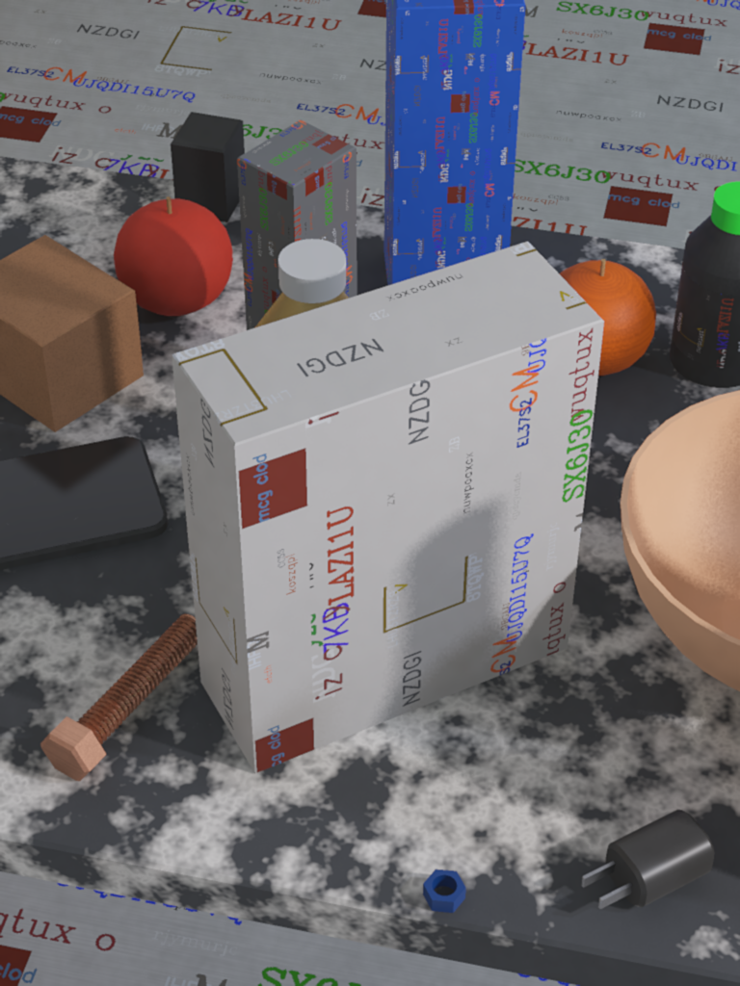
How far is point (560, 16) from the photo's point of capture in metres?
2.533

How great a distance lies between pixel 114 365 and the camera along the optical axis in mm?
1059

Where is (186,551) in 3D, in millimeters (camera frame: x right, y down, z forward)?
(-94, 30, 985)

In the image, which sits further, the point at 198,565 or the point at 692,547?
the point at 692,547

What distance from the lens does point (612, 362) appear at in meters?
1.056

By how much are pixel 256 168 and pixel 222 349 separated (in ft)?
0.597

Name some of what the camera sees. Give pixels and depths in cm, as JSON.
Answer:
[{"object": "box", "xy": [64, 333], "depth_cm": 101.5}]

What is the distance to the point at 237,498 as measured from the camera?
0.761 meters

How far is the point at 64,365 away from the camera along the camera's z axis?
1027 millimetres

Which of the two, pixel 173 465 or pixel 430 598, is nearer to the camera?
pixel 430 598

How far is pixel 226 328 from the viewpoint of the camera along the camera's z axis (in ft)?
3.656

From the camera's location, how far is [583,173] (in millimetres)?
2275

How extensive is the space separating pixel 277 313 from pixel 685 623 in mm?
229

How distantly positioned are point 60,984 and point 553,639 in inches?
28.41

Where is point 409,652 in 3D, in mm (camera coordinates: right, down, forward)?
(18, 73, 879)

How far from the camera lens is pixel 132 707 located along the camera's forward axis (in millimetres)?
895

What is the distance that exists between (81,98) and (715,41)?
2.674 ft

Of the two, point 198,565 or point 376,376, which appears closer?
point 376,376
